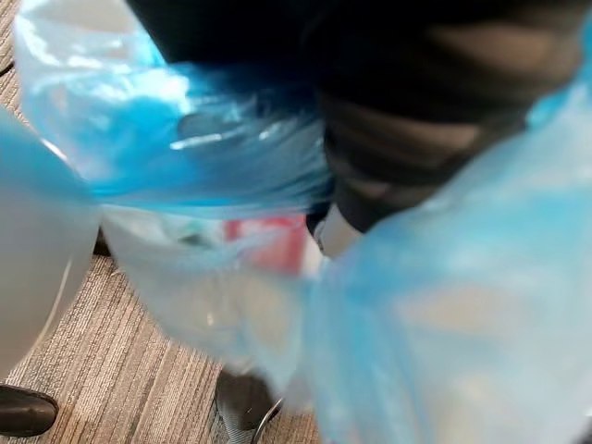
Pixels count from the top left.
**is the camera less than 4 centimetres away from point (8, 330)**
No

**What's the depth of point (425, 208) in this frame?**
Somewhere near 6.1 centimetres.

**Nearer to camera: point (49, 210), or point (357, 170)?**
Pretty sure it's point (357, 170).

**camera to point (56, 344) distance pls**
Approximately 48.4 centimetres.

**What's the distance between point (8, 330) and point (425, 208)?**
Somewhere around 14.0 centimetres.

